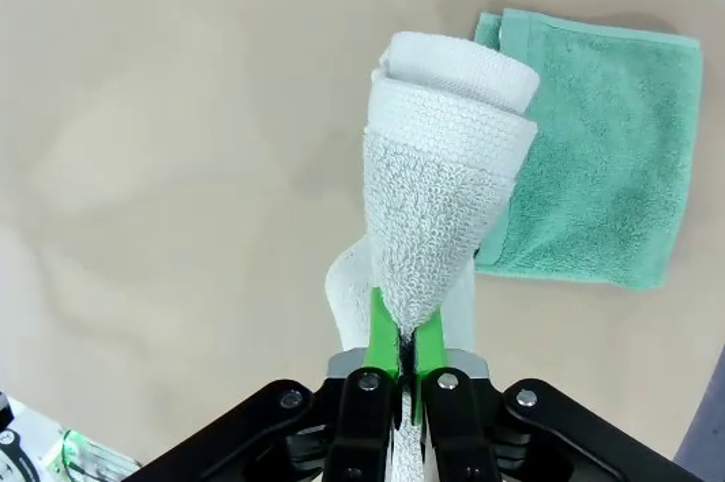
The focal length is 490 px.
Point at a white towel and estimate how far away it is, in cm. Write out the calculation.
Position in the image: (447, 132)
Endpoints: (402, 331), (468, 41)
Size in the image = √((468 − 402)² + (331 − 41)²) = 297 px
Actual size ≈ 7.9 cm
Depth = focal length × actual size ÷ size in the image = 490 × 7.9 ÷ 297 = 13.0 cm
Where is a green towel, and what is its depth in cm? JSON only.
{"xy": [596, 210], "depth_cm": 33.3}
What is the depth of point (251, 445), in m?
0.09
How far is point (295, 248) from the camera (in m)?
0.41
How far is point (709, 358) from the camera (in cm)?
37.4
